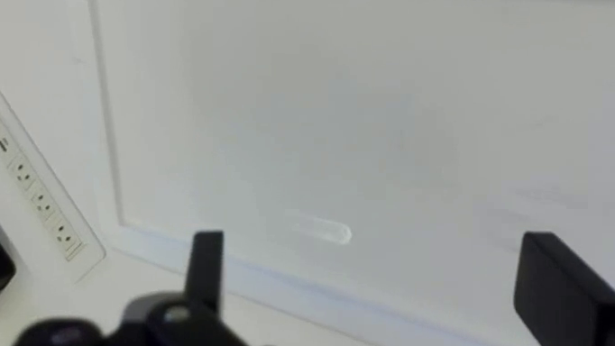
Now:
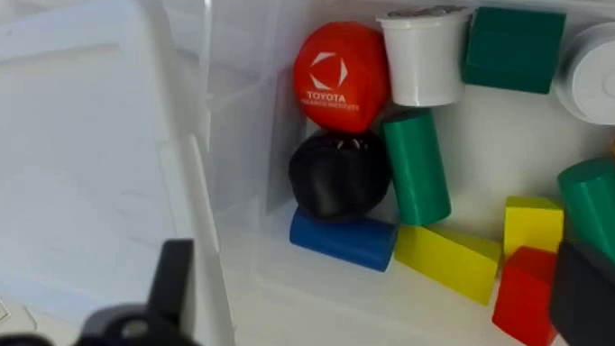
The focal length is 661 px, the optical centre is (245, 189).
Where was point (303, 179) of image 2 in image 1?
hidden
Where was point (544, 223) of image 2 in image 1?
hidden
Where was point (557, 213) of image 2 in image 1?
hidden
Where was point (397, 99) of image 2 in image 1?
hidden
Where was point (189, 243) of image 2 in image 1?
on the gripper
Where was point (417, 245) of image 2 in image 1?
hidden
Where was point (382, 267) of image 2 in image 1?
hidden
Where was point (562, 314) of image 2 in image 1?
on the gripper
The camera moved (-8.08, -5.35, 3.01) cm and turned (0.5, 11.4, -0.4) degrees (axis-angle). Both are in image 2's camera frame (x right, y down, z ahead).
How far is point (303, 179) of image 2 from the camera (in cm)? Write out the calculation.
In image 1: hidden, so can't triangulate
Depth ≈ 38.1 cm
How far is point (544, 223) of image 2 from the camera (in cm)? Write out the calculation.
In image 1: hidden, so can't triangulate
Depth ≈ 35.3 cm
